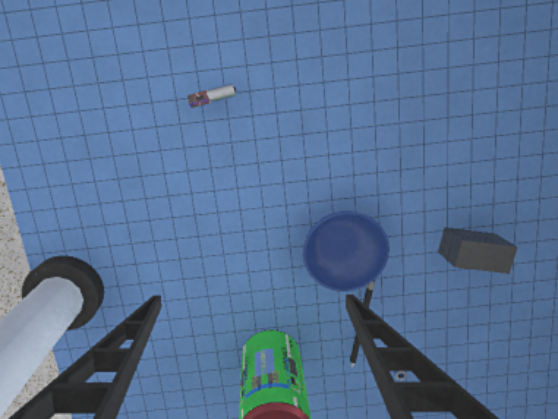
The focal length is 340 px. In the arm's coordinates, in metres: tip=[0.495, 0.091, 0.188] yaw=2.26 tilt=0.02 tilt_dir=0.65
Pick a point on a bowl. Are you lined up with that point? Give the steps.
Bowl: pixel (346, 251)
Spot straight below the gripper: (253, 168)
Gap right in the image ~ 0.109 m
Gap up in the image ~ -0.100 m
Image right, in the arm's axes = (cos(yaw), sin(yaw)) = (cos(2.26), sin(2.26)) = (-0.636, 0.772)
Image up, in the arm's axes = (-sin(yaw), cos(yaw)) = (-0.772, -0.636)
Move = gap right * image right + gap up * image up = 0.109 * (-0.636, 0.772) + (-0.100) * (-0.772, -0.636) = (0.008, 0.148) m
Goal = tip + move = (0.495, 0.091) + (0.008, 0.148) = (0.503, 0.239) m
Distance to move = sqrt(0.008**2 + 0.148**2) = 0.148 m
Lined up (within 0.02 m)? 0.148 >= 0.02, so no
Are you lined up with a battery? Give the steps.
Battery: pixel (211, 95)
Spot straight below the gripper: (253, 168)
Gap right in the image ~ -0.044 m
Gap up in the image ~ 0.082 m
Image right, in the arm's axes = (cos(yaw), sin(yaw)) = (cos(2.26), sin(2.26)) = (-0.636, 0.772)
Image up, in the arm's axes = (-sin(yaw), cos(yaw)) = (-0.772, -0.636)
Move = gap right * image right + gap up * image up = -0.044 * (-0.636, 0.772) + 0.082 * (-0.772, -0.636) = (-0.035, -0.086) m
Goal = tip + move = (0.495, 0.091) + (-0.035, -0.086) = (0.460, 0.005) m
Distance to move = sqrt((-0.035)**2 + (-0.086)**2) = 0.093 m
Lined up (within 0.02 m)? 0.093 >= 0.02, so no
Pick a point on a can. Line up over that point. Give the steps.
Can: pixel (273, 399)
Spot straight below the gripper: (253, 168)
Gap right in the image ~ 0.019 m
Gap up in the image ~ -0.207 m
Image right, in the arm's axes = (cos(yaw), sin(yaw)) = (cos(2.26), sin(2.26)) = (-0.636, 0.772)
Image up, in the arm's axes = (-sin(yaw), cos(yaw)) = (-0.772, -0.636)
Move = gap right * image right + gap up * image up = 0.019 * (-0.636, 0.772) + (-0.207) * (-0.772, -0.636) = (0.148, 0.146) m
Goal = tip + move = (0.495, 0.091) + (0.148, 0.146) = (0.643, 0.237) m
Distance to move = sqrt(0.148**2 + 0.146**2) = 0.208 m
Lined up before moving (within 0.02 m)? 0.208 >= 0.02, so no
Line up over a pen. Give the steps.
Pen: pixel (356, 345)
Spot straight below the gripper: (253, 168)
Gap right in the image ~ 0.129 m
Gap up in the image ~ -0.227 m
Image right, in the arm's axes = (cos(yaw), sin(yaw)) = (cos(2.26), sin(2.26)) = (-0.636, 0.772)
Image up, in the arm's axes = (-sin(yaw), cos(yaw)) = (-0.772, -0.636)
Move = gap right * image right + gap up * image up = 0.129 * (-0.636, 0.772) + (-0.227) * (-0.772, -0.636) = (0.093, 0.244) m
Goal = tip + move = (0.495, 0.091) + (0.093, 0.244) = (0.588, 0.335) m
Distance to move = sqrt(0.093**2 + 0.244**2) = 0.261 m
Lined up before moving (within 0.02 m)? 0.261 >= 0.02, so no
